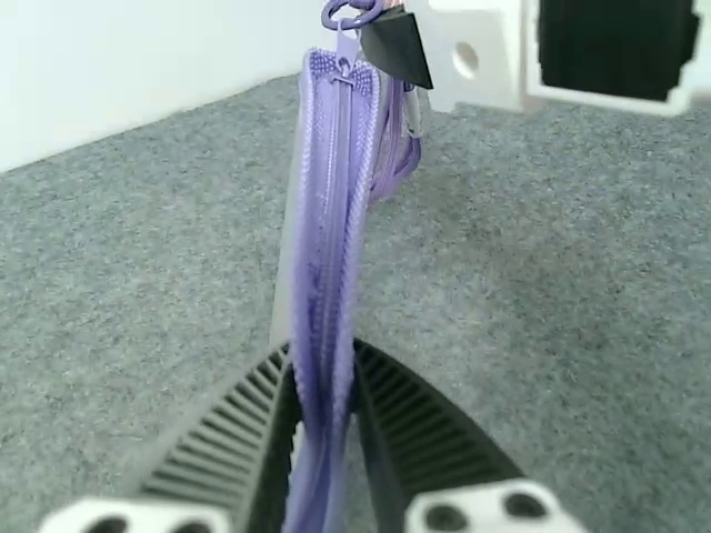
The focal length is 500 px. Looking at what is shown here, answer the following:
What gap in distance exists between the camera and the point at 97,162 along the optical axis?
0.426 metres

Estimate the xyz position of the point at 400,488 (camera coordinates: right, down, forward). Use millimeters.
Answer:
(8, 36, 82)

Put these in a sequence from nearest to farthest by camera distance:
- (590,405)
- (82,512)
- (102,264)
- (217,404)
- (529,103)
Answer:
(82,512)
(217,404)
(529,103)
(590,405)
(102,264)

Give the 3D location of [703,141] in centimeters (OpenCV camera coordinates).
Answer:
(35.3, -12.6, 50.5)

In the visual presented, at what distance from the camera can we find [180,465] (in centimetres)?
8.5

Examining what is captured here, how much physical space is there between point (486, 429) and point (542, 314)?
0.102 m

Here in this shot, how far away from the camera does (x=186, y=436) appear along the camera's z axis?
92mm

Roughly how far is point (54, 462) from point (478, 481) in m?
0.286

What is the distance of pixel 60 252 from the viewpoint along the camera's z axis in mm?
369

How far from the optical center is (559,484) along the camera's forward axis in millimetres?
297

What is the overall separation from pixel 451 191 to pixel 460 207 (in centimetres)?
1.9

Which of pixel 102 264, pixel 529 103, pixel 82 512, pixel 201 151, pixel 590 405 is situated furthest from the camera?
pixel 201 151

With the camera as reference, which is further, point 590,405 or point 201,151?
point 201,151

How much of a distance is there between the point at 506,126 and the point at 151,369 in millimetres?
390

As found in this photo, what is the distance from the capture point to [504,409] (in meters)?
0.323

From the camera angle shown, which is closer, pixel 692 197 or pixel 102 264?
pixel 102 264

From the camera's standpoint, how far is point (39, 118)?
406 millimetres

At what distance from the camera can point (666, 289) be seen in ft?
1.280

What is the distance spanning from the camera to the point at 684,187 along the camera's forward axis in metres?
0.462

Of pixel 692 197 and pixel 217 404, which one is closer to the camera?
pixel 217 404

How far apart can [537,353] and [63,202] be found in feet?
1.232

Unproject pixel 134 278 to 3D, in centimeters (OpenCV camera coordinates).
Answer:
(-15.6, 0.8, 36.0)

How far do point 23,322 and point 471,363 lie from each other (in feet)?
0.982
